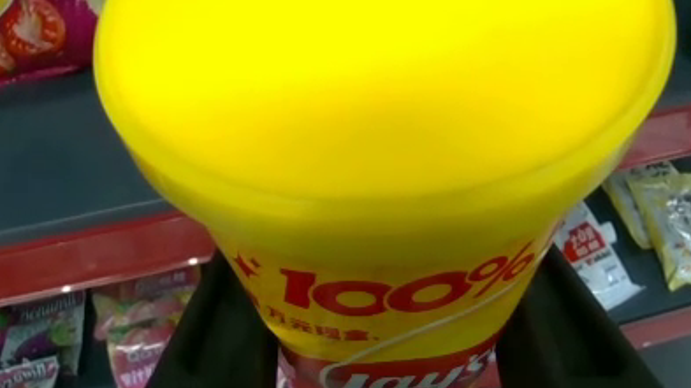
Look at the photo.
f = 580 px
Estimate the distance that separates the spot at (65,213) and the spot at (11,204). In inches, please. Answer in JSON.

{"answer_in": 1.7}

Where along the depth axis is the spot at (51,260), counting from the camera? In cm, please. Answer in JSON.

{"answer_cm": 36.7}

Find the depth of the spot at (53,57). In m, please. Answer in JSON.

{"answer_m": 0.458}

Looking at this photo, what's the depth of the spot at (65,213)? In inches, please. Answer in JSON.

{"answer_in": 14.7}

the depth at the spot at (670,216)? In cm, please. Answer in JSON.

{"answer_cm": 85.5}

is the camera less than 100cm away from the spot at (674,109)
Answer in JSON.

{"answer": true}

